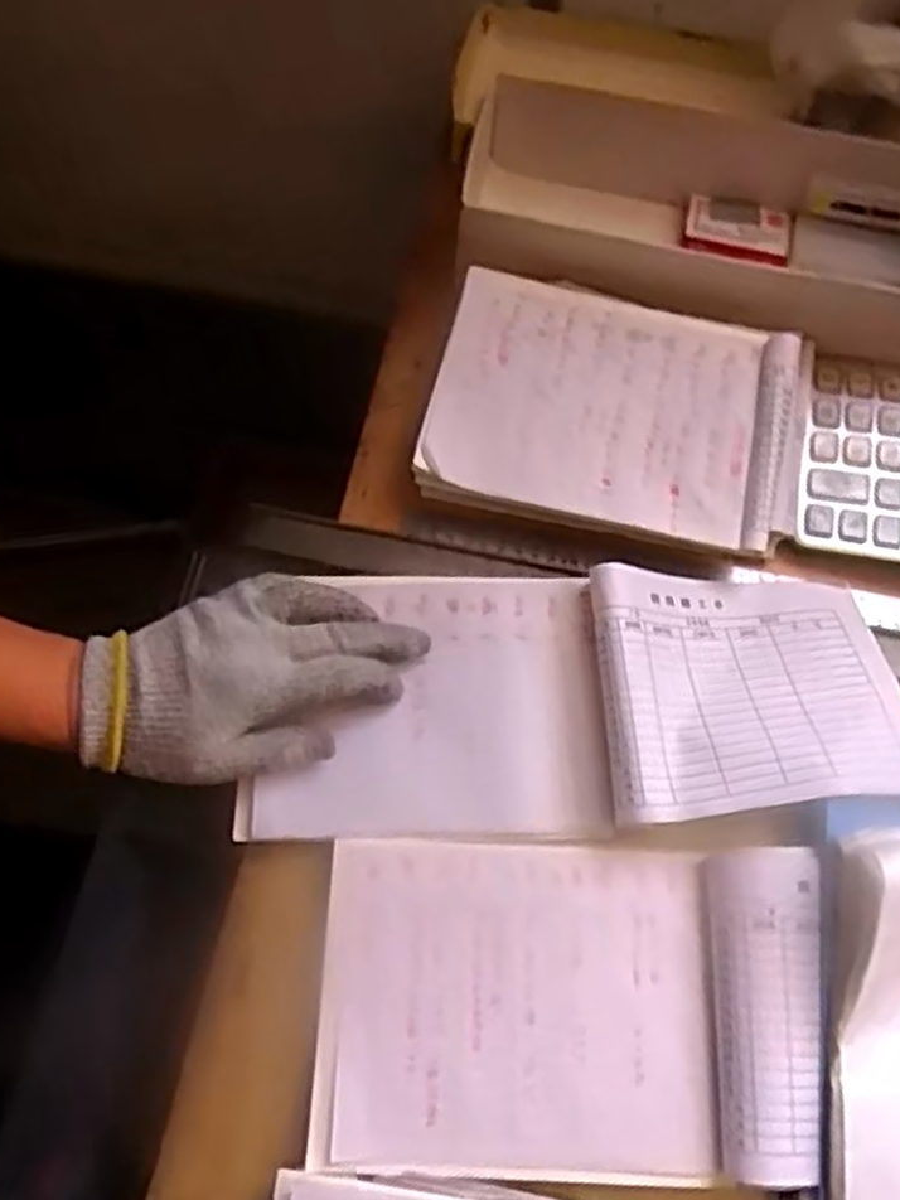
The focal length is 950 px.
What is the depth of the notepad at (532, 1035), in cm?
43.1
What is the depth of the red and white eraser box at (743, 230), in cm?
61.8
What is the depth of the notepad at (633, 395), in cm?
54.5
